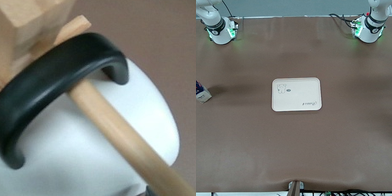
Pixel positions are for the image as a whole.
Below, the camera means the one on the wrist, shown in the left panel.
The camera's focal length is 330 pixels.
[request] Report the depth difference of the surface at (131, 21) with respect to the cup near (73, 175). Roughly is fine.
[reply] It's 350 millimetres farther away.
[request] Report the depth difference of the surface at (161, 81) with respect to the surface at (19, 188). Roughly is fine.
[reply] It's 354 millimetres farther away.
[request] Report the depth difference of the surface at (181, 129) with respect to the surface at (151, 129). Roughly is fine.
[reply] It's 327 millimetres farther away.
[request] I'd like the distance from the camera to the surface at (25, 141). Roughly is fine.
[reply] The surface at (25, 141) sits about 134 millimetres away.
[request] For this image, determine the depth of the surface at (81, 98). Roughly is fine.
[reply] Looks like 116 millimetres.
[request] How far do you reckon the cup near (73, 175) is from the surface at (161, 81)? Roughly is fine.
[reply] About 367 millimetres apart.
